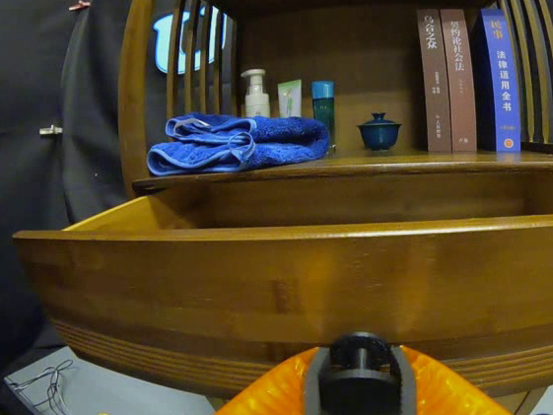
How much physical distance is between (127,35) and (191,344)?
392 mm

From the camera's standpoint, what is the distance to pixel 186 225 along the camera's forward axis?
0.422m

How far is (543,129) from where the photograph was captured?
0.330 meters

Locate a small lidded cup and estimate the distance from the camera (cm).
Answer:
(378, 132), 48.5 cm

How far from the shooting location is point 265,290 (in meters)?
0.142

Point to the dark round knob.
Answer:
(357, 369)

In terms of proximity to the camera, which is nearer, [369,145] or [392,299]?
[392,299]

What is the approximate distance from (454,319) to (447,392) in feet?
0.172

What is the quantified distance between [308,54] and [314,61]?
0.024 metres

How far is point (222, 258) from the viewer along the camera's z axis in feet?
0.472

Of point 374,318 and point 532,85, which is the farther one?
point 532,85

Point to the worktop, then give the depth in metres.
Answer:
[415,165], 0.262 metres

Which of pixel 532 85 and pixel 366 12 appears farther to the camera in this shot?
pixel 366 12

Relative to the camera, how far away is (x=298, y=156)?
1.209 ft

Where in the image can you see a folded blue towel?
(238, 144)

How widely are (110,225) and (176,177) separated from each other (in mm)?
94

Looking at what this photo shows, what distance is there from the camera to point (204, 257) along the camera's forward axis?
0.146 metres

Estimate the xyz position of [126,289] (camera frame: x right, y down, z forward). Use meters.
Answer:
(-0.089, 0.051, 0.166)

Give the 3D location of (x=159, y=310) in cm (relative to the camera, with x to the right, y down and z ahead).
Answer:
(-6.8, 6.2, 16.3)

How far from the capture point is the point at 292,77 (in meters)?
0.612

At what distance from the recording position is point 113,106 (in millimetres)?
1087
